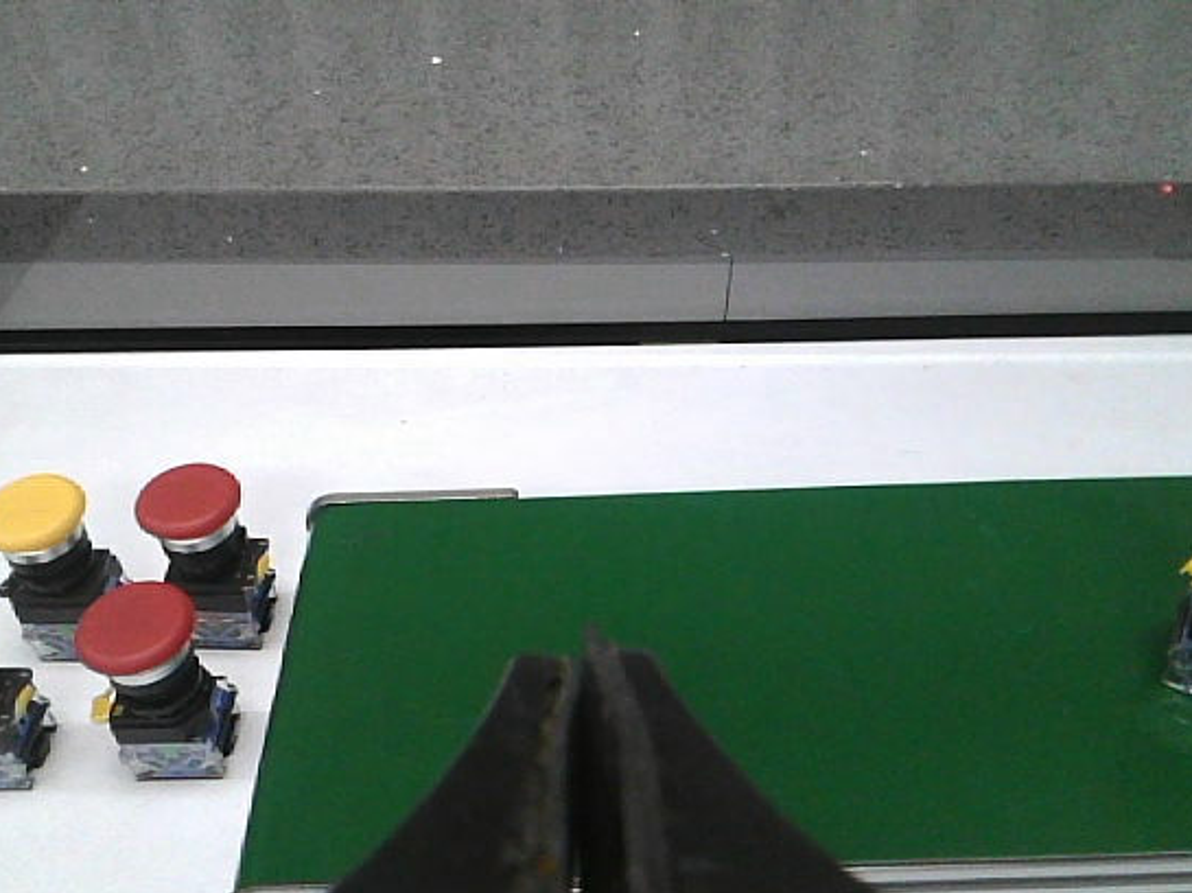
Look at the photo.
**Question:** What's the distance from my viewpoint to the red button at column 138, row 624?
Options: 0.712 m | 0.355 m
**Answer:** 0.355 m

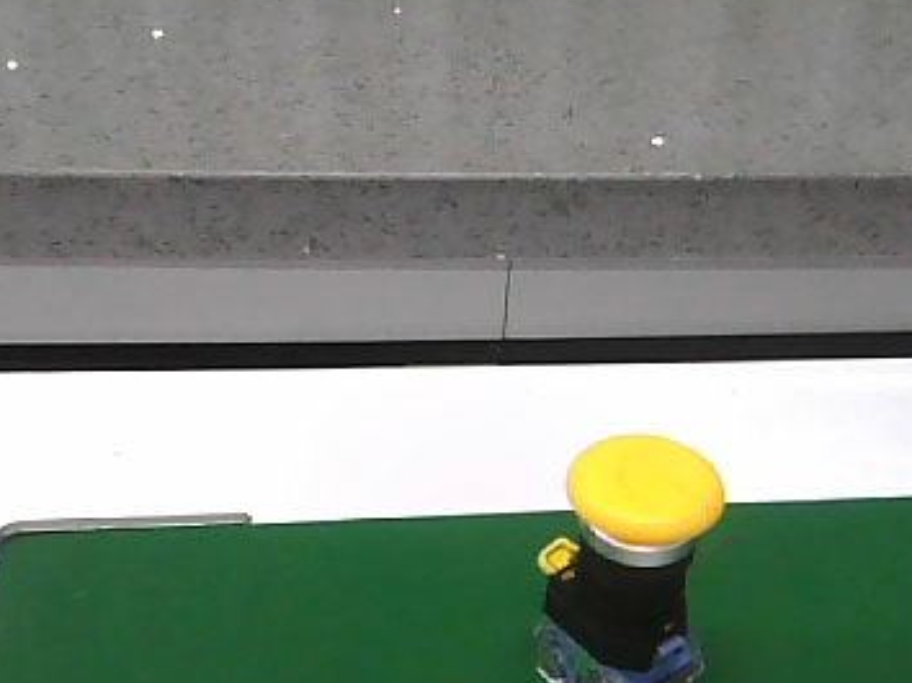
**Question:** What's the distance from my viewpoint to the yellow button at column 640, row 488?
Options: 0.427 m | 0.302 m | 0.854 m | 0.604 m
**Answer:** 0.302 m

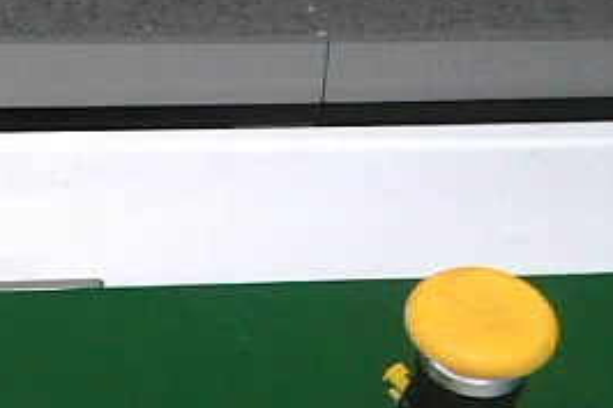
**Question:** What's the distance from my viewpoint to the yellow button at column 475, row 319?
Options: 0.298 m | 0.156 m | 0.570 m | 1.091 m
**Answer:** 0.298 m

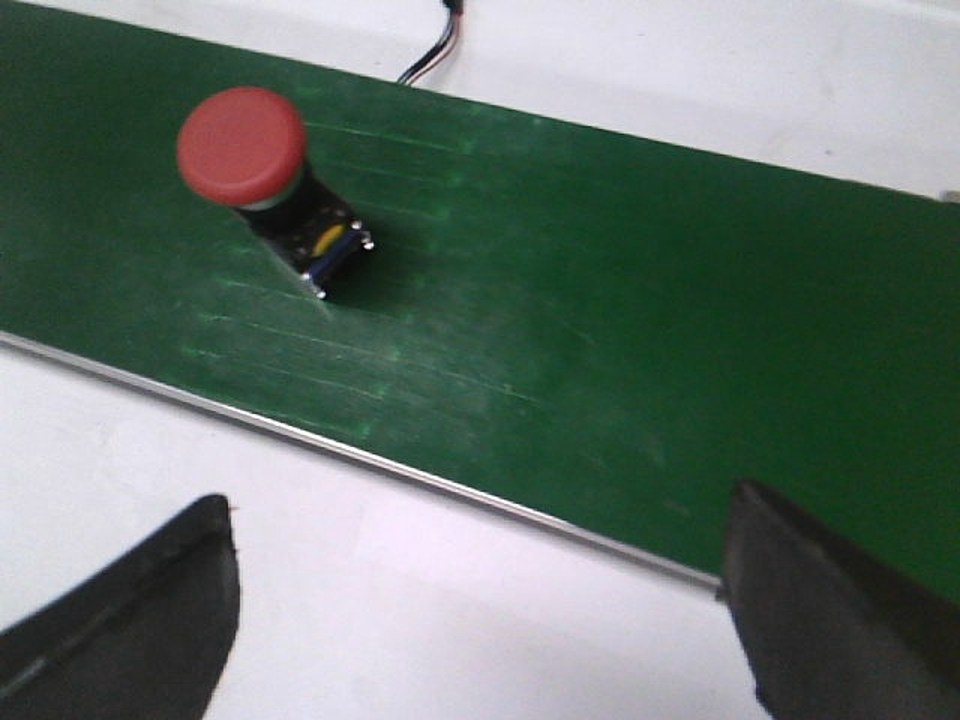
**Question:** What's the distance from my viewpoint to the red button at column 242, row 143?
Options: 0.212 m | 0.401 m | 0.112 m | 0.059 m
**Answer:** 0.212 m

